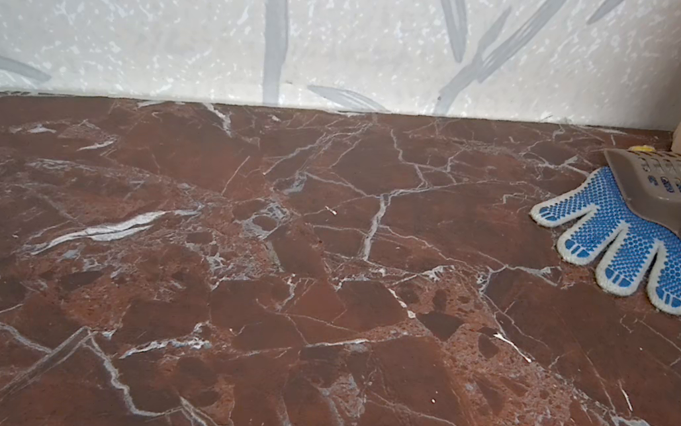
Input: Looking at this photo, what's the depth of the point at 147,263?
A: 30.9 cm
B: 4.4 cm
C: 16.1 cm
D: 8.4 cm
Output: A: 30.9 cm
Input: depth of the point at 672,342
A: 34.3 cm
B: 18.8 cm
Output: A: 34.3 cm
Input: How far is the point at 452,243 located from the point at 517,89?
A: 40.4 cm
B: 27.5 cm
C: 18.7 cm
D: 59.3 cm
Output: B: 27.5 cm
